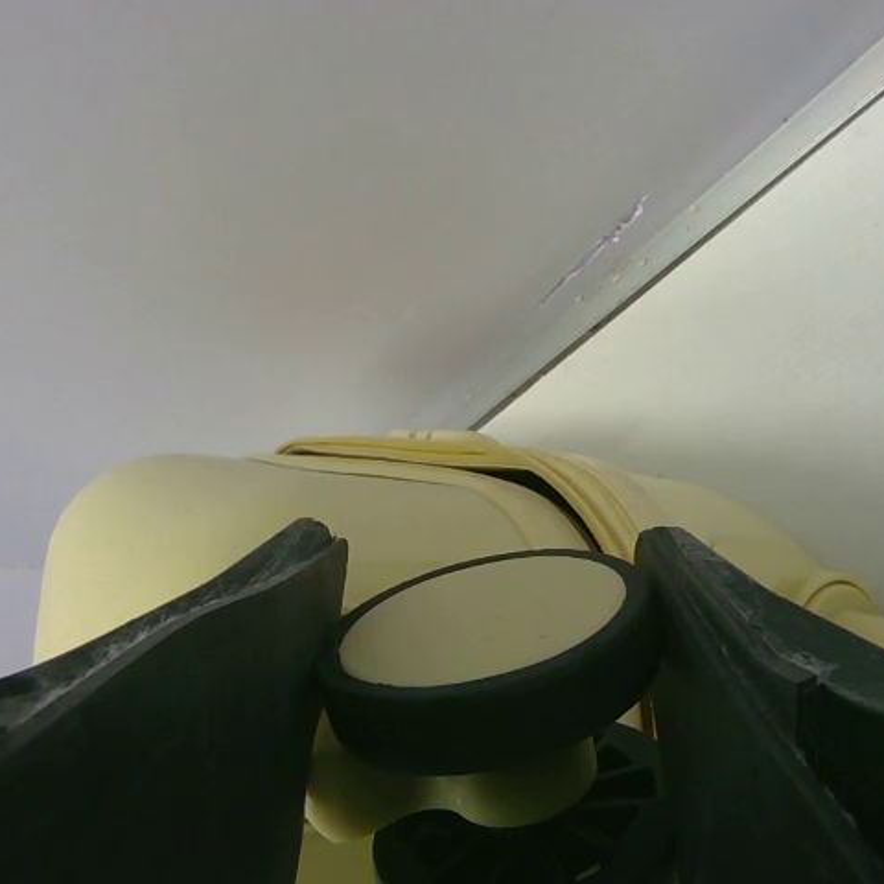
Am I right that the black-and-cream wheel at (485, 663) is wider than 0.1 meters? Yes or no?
No
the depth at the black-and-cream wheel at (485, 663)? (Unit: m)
0.105 meters
